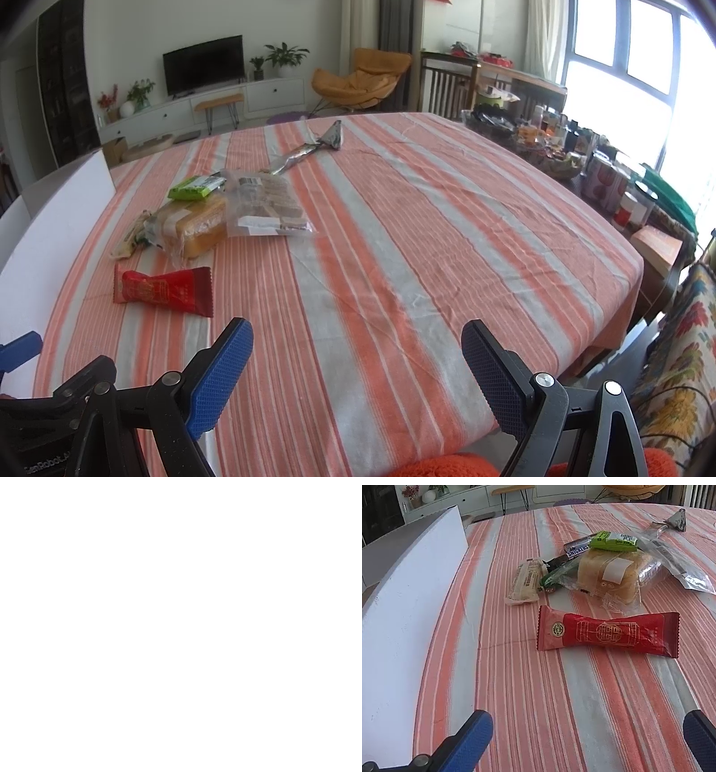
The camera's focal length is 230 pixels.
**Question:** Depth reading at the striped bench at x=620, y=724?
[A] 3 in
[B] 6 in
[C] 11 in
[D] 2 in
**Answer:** [B]

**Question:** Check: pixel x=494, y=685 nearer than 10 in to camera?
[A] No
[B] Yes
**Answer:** [B]

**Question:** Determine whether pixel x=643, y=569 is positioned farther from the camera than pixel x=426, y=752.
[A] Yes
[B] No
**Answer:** [A]

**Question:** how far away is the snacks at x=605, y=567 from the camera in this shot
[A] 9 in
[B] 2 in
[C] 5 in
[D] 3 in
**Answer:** [A]

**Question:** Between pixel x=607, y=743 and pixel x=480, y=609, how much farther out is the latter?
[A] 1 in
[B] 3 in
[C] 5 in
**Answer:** [C]

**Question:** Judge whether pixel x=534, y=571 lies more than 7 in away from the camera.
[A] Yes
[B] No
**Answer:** [A]

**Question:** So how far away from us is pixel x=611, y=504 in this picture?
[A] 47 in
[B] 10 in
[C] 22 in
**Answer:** [C]

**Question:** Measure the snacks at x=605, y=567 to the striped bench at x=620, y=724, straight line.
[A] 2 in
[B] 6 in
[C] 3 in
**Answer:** [B]

